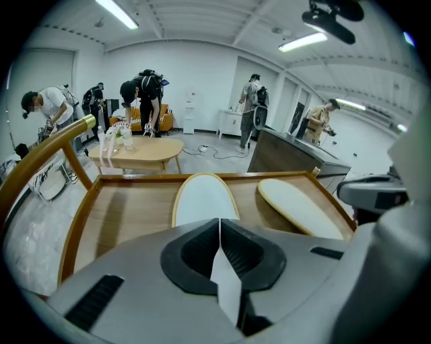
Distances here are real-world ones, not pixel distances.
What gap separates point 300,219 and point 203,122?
10.261ft

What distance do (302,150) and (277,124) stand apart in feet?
12.732

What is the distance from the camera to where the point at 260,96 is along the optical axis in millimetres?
1508

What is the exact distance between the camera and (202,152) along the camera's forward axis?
185.3 cm

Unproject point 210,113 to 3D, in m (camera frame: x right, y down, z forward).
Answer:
(-0.219, -1.651, 2.705)

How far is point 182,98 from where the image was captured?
233.9cm

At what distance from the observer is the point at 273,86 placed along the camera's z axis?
8.331 feet

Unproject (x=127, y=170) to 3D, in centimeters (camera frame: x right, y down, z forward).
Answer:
(-121.4, 1.0, 110.6)

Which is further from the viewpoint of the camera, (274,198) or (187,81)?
(187,81)

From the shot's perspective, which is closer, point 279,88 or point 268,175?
point 268,175

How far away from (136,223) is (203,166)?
1.352 m

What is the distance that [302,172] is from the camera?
318 millimetres

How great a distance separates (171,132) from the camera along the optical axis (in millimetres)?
2577

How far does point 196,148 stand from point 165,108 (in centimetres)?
161.7

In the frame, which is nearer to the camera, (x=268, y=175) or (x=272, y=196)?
(x=272, y=196)

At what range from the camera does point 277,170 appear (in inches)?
20.74

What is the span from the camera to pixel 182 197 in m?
0.150
